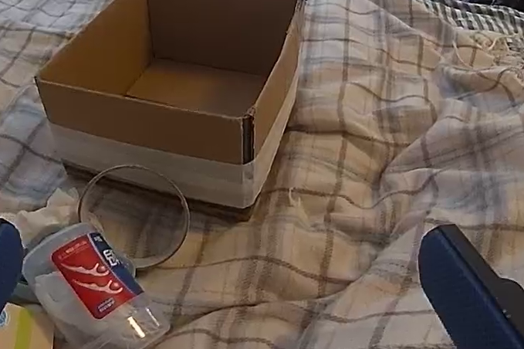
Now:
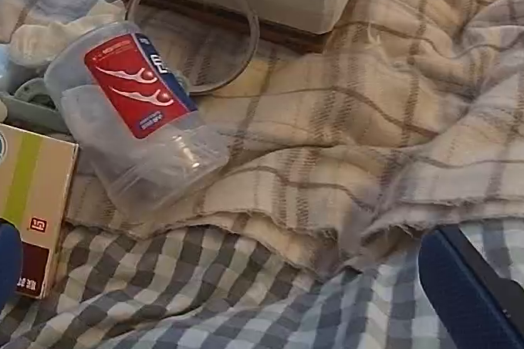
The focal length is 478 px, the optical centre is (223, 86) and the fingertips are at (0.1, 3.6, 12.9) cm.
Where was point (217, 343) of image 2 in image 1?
out of view
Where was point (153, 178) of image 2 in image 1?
[112, 342]
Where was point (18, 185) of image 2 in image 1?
[21, 341]
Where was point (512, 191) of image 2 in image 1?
[389, 342]
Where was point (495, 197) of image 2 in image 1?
[375, 348]
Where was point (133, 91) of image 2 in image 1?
[90, 282]
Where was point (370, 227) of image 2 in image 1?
out of view
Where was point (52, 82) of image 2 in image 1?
[26, 269]
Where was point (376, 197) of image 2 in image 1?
[292, 344]
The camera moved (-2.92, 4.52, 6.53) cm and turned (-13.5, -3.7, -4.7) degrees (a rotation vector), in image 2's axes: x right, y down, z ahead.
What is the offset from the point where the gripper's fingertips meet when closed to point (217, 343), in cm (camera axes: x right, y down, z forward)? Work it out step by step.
Match in image 1: out of view, so can't triangulate
Estimated depth ≈ 15.4 cm
Right of the camera ≈ -0.2 cm
Down from the camera ≈ 9.3 cm
Offset = (right, down, depth) - fingertips = (-0.2, 9.3, 15.4) - (0.1, 3.6, 12.9) = (-0.3, 5.7, 2.5) cm
Between the fingers? no
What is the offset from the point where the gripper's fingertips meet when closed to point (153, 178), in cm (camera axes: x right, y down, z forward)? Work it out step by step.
Match in image 1: (112, 342)
Lens distortion: too large to triangulate
Estimated depth ≈ 21.1 cm
Right of the camera ≈ -3.2 cm
Down from the camera ≈ 4.2 cm
Offset = (right, down, depth) - fingertips = (-3.2, 4.2, 21.1) - (0.1, 3.6, 12.9) = (-3.3, 0.6, 8.2) cm
Between the fingers? no
